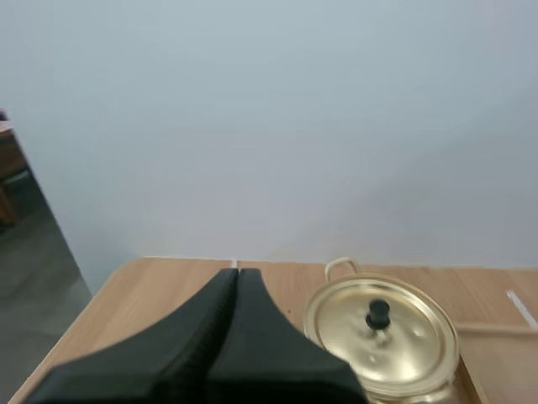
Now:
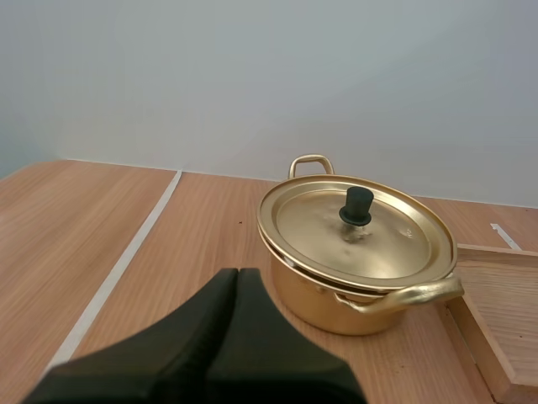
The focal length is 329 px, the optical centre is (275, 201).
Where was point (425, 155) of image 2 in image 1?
[441, 234]
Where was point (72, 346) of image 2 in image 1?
out of view
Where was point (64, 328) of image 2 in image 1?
out of view
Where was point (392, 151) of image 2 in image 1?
[410, 233]
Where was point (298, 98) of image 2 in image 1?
[326, 201]
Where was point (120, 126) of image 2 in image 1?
[186, 231]
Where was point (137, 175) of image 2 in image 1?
[202, 268]
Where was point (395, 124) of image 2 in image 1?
[410, 213]
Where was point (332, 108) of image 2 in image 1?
[355, 206]
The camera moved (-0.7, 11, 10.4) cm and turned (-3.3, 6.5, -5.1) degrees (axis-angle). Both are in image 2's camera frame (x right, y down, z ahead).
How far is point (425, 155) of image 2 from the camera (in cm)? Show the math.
Match in image 1: (441, 234)
Lens distortion: small
Corrected for the turn = (441, 234) rotated by (3.3, -6.5, 5.1) degrees = (393, 226)
Parallax in y = 226 − 155 = 71 px
Pixels from centre = 226 − 201 = 25 px
Depth = (focal length × move down − pixels from centre × move ahead) / parallax = (329 × 11 − 25 × 10.4) / 71 = (3619 − 260) / 71 = 3359 / 71 = 47.3 cm
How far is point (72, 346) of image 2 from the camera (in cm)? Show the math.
Match in image 1: out of view, so can't triangulate
Estimated depth ≈ 23.9 cm
